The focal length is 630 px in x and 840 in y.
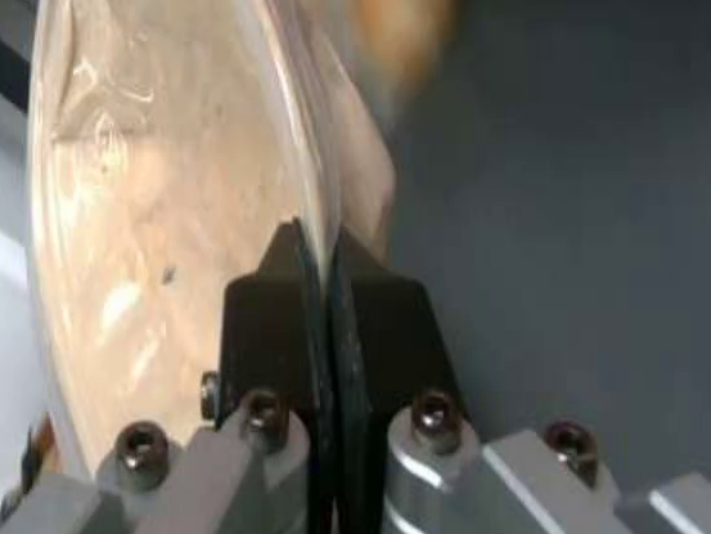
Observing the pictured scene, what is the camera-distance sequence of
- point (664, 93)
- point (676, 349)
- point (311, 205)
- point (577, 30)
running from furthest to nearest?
1. point (577, 30)
2. point (664, 93)
3. point (676, 349)
4. point (311, 205)

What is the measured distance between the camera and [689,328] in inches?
7.66

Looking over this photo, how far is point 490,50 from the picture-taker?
1.130 ft

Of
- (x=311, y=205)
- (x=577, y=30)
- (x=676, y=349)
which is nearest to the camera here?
(x=311, y=205)

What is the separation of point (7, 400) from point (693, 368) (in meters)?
0.823

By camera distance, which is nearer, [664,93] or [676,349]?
[676,349]

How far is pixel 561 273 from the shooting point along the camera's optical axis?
0.243m

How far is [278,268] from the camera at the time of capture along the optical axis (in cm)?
12.2

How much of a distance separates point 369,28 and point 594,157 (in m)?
0.170

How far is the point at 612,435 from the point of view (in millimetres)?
199

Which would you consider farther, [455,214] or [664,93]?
[455,214]

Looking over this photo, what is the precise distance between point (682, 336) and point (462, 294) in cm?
10.0

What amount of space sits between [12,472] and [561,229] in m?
0.907

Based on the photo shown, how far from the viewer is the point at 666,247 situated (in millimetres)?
212

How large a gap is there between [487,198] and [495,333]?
0.190ft

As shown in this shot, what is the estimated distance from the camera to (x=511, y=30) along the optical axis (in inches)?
13.18

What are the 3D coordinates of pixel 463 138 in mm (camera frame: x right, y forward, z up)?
(54, 332, 50)

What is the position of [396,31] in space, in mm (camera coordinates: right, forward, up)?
(23, 374, 105)

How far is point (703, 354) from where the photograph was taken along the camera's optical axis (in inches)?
7.44

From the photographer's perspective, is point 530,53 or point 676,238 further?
point 530,53

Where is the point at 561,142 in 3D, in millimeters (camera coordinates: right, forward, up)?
(83, 271, 39)

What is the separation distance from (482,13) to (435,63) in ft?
0.109

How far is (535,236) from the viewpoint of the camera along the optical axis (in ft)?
0.856
